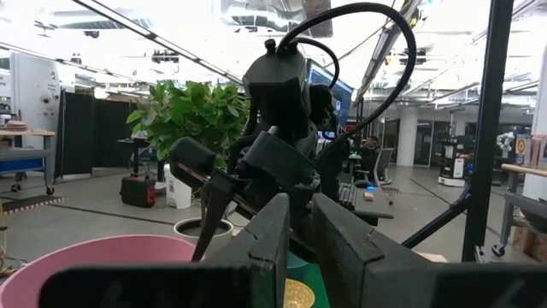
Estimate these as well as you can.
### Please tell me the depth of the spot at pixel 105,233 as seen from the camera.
2873 millimetres

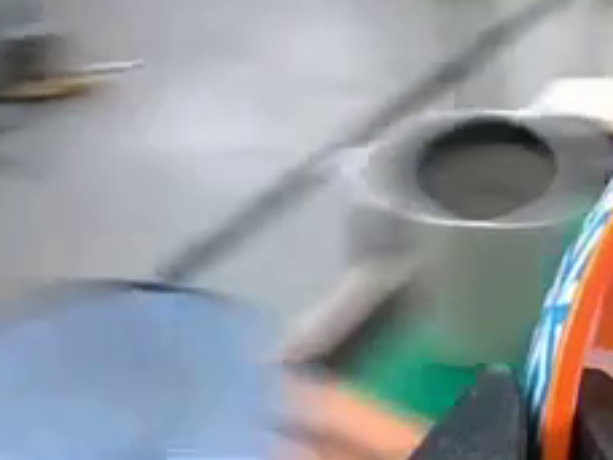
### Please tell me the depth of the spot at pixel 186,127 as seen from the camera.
2529 millimetres

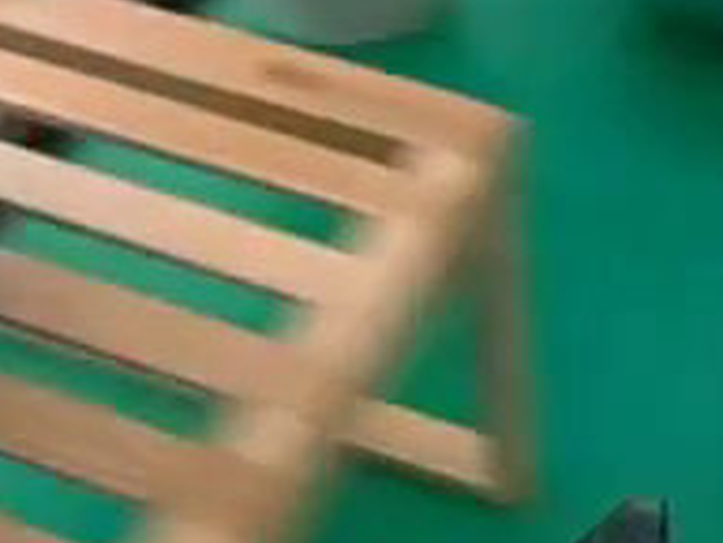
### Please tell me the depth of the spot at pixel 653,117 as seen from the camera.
529 millimetres

